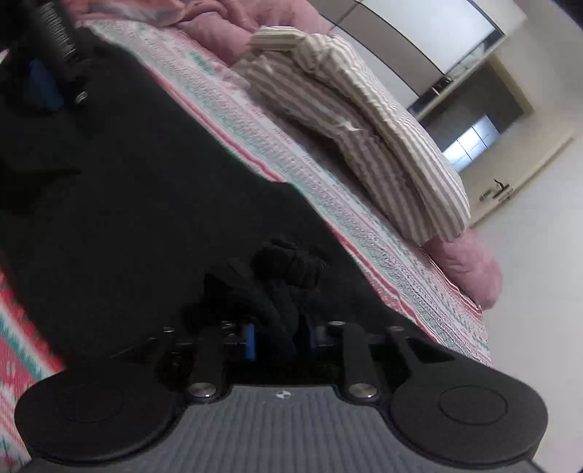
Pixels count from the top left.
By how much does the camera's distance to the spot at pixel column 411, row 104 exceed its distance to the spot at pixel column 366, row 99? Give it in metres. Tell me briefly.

Around 1.296 m deeper.

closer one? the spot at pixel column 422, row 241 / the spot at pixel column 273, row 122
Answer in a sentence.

The spot at pixel column 273, row 122 is in front.

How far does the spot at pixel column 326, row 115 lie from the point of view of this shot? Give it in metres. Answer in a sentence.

The spot at pixel column 326, row 115 sits about 0.447 m away.

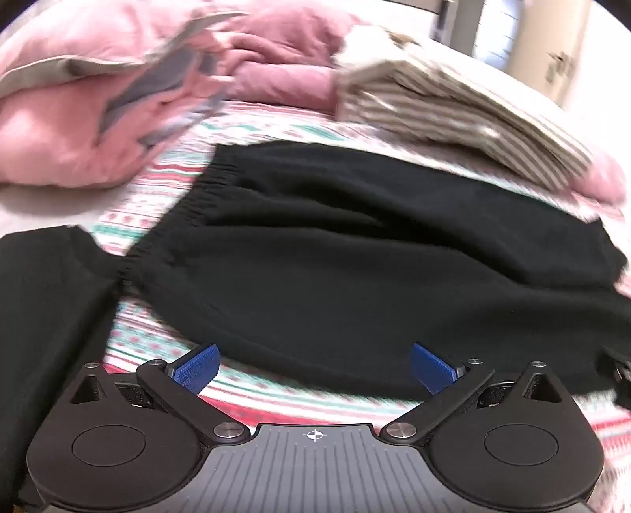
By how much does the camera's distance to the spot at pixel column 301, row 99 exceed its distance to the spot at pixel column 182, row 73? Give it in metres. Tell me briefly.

Around 0.164 m deeper.

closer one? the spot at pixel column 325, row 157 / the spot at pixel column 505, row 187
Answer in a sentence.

The spot at pixel column 325, row 157 is in front.

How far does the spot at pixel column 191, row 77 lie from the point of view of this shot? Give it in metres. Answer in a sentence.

The spot at pixel column 191, row 77 sits about 0.445 m away.

